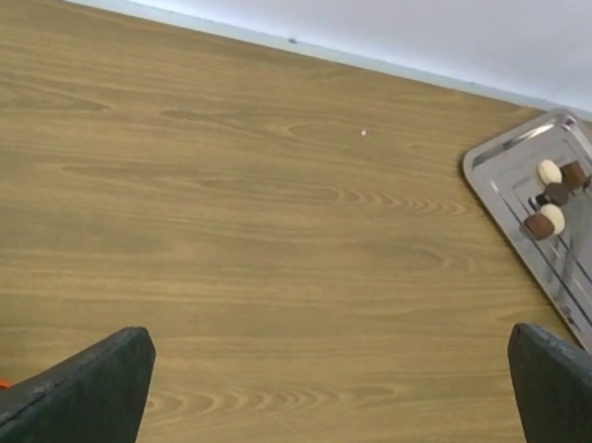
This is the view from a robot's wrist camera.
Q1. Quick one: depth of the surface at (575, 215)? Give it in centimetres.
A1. 79.7

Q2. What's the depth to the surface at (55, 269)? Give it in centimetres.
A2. 52.9

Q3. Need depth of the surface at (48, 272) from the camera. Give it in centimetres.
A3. 52.6

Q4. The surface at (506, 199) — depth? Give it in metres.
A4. 0.760

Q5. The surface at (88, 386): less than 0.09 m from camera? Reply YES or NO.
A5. NO

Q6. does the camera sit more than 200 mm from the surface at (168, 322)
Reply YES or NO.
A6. YES

